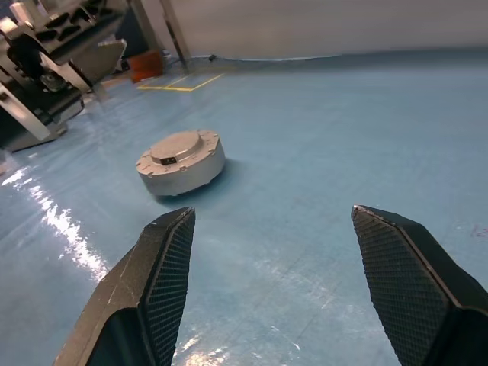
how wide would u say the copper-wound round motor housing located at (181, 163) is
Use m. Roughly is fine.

I'd say 0.09 meters.

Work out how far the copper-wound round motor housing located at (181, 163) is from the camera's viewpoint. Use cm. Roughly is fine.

Its depth is about 30 centimeters.

